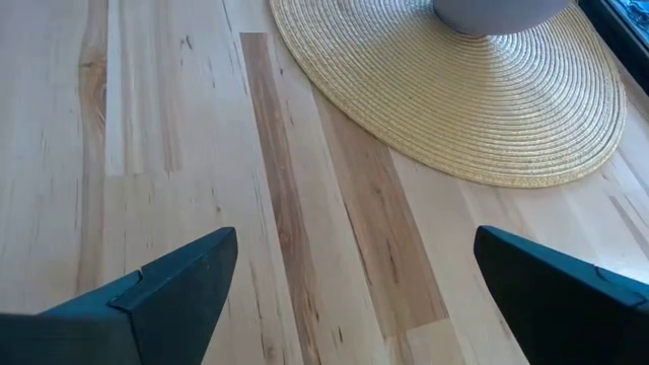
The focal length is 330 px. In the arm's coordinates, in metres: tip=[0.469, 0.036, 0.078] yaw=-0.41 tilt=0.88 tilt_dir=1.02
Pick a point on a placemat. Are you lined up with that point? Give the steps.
Placemat: pixel (456, 91)
Going straight down, the gripper lands at: (324, 290)
Offset right in the picture ≈ 0.108 m
Offset up in the picture ≈ 0.164 m
Picture right, in the arm's axes = (cos(yaw), sin(yaw)) = (cos(-0.41), sin(-0.41)) = (0.917, -0.399)
Picture up, in the arm's axes = (-sin(yaw), cos(yaw)) = (0.399, 0.917)
Move = offset right · picture right + offset up · picture up = 0.108 · (0.917, -0.399) + 0.164 · (0.399, 0.917) = (0.164, 0.107) m
New position = tip + move = (0.469, 0.036) + (0.164, 0.107) = (0.633, 0.143) m
Length of the move = √(0.164² + 0.107²) = 0.196 m
Lined up (within 0.02 m)? 0.196 ≥ 0.02, so no
